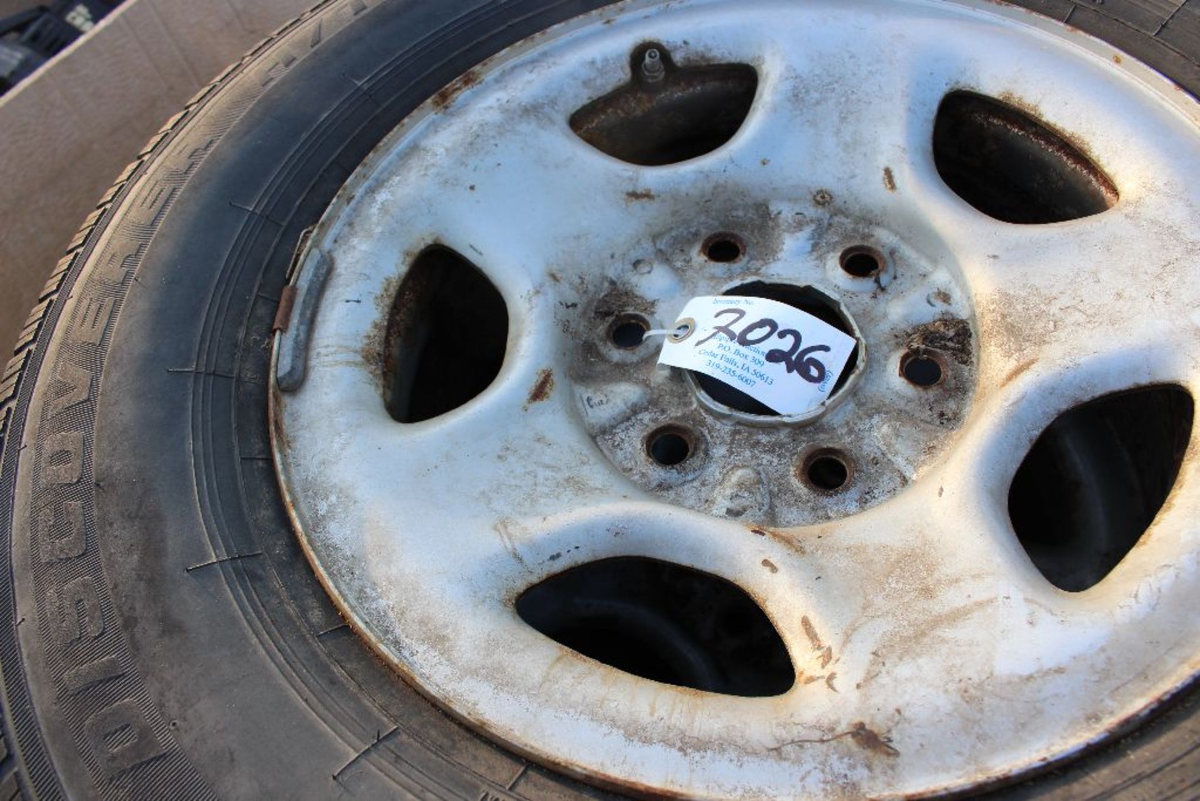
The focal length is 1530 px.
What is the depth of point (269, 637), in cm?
61.3
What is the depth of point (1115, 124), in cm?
68.5
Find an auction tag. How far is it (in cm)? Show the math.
Pixel: (760, 348)
Edges: (674, 327), (841, 370)
Span in the image = √((841 - 674)² + (370 - 327)²) = 172 px
Physical span ≈ 7.9 cm
Distance = focal length · physical span / span in the image = 1530 · 7.9 / 172 = 70.3 cm
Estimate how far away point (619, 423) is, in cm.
71.2
